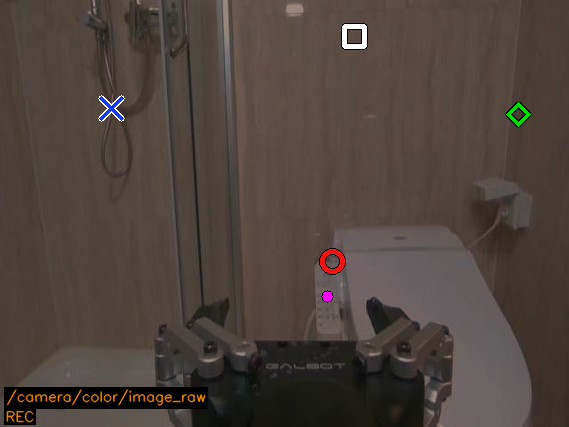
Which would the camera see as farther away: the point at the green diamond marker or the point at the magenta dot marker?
point at the green diamond marker

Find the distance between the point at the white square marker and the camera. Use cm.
110.5

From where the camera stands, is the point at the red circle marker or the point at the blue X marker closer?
point at the red circle marker

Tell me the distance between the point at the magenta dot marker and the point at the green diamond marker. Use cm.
92.4

